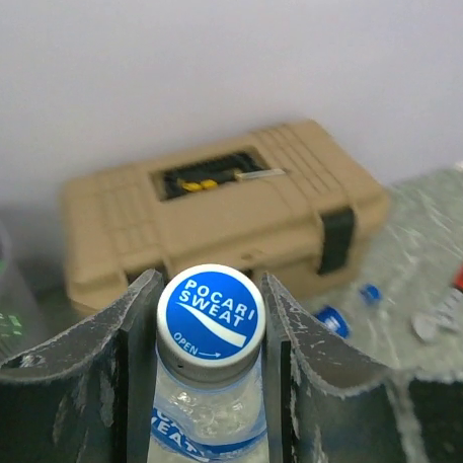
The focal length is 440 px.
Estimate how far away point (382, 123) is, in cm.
81.4
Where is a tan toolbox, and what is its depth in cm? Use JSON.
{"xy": [171, 213], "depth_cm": 57.5}
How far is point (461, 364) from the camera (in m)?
0.631
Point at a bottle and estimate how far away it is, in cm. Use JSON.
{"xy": [216, 296], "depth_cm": 11.5}
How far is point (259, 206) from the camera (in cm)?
58.0
